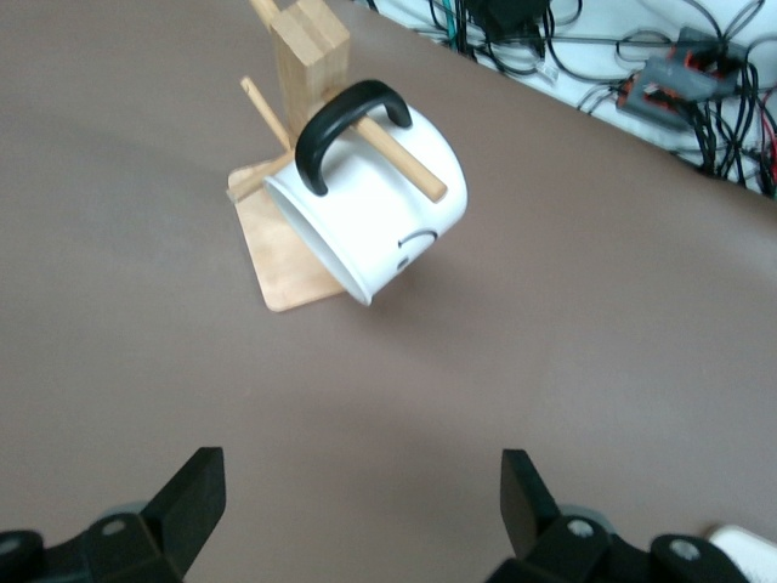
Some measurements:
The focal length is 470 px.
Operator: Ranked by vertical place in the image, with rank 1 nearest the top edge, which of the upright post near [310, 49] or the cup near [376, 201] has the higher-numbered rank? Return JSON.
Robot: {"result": "the cup"}
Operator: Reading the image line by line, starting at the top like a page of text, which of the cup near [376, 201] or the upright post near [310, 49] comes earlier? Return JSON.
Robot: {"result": "the upright post"}
